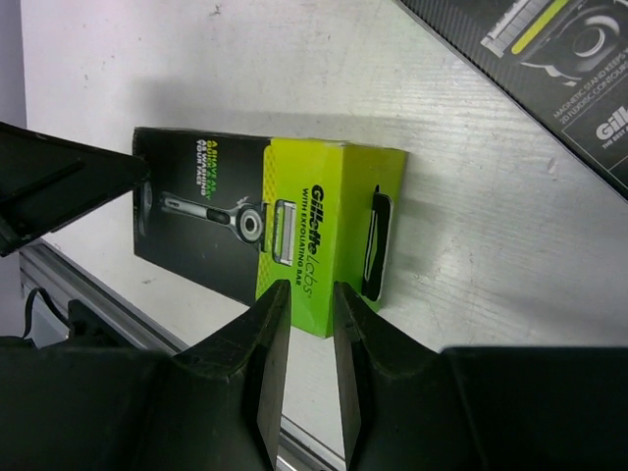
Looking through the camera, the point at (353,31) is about 22 cm away.
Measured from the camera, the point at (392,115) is 21 cm away.
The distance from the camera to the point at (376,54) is 21 cm.
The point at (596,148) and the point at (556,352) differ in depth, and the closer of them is the point at (556,352).
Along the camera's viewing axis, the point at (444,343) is 21 cm out.
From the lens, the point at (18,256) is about 63 cm away.
